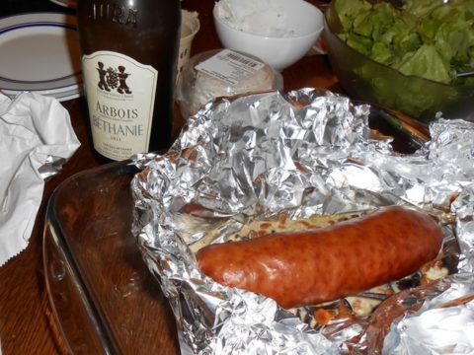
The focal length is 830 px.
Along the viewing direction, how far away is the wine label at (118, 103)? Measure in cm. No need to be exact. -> 75 cm.
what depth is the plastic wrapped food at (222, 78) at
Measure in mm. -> 885 mm.
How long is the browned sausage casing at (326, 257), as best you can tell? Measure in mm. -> 198 mm.
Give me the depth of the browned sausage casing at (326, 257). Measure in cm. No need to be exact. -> 69 cm.
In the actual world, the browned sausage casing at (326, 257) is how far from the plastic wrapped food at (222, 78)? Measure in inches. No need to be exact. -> 11 in.
